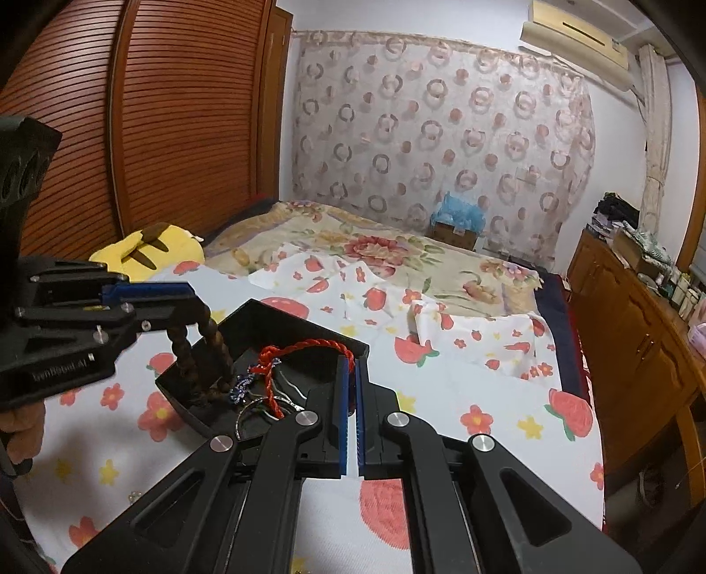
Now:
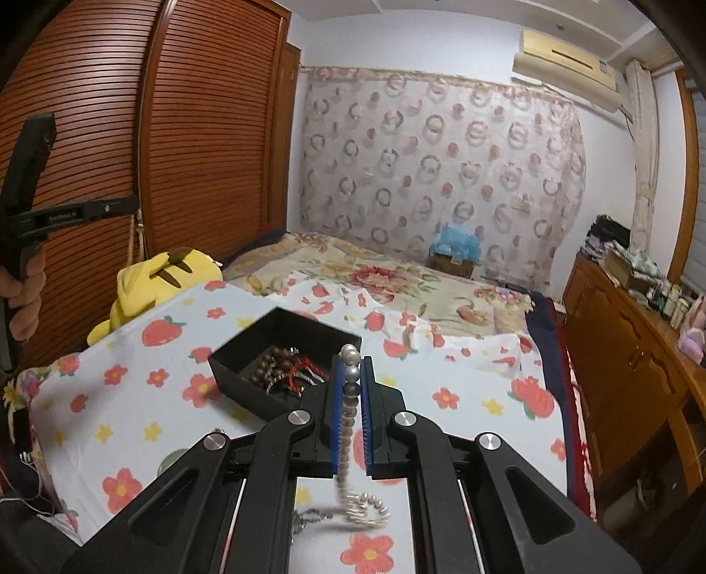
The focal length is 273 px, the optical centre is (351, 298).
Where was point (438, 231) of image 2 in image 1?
[439, 200]
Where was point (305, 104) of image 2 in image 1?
[297, 69]
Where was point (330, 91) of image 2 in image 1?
[324, 55]
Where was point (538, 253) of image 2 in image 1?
[544, 227]
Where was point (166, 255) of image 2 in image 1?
[139, 234]
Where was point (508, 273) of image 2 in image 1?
[512, 246]
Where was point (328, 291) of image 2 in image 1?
[323, 265]
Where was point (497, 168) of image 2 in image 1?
[502, 137]
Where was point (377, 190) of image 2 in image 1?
[374, 156]
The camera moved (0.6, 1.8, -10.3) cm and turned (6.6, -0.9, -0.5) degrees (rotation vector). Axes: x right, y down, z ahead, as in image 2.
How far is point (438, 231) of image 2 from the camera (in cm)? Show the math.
In image 1: (439, 200)
Lens distortion: too large to triangulate
Depth ≈ 200.1 cm
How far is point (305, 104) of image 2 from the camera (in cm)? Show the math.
In image 1: (297, 69)
Lens distortion: too large to triangulate
Depth ≈ 189.6 cm
